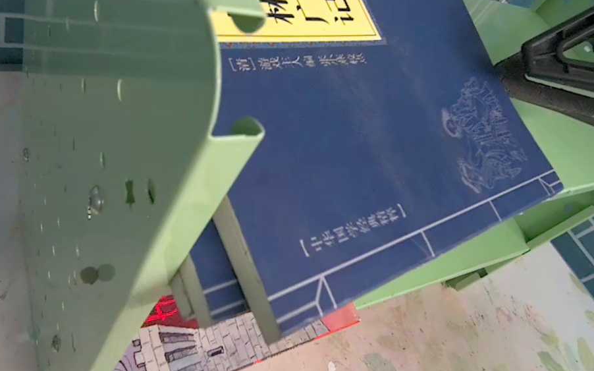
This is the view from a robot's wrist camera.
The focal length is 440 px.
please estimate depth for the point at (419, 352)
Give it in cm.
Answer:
55.2 centimeters or so.
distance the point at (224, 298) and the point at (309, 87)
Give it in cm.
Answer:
Close to 8.3 centimeters.
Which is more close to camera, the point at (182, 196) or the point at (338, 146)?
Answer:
It's the point at (182, 196).
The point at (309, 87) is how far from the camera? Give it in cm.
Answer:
17.1 centimeters or so.
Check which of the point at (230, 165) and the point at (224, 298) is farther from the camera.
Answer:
The point at (224, 298) is further away.
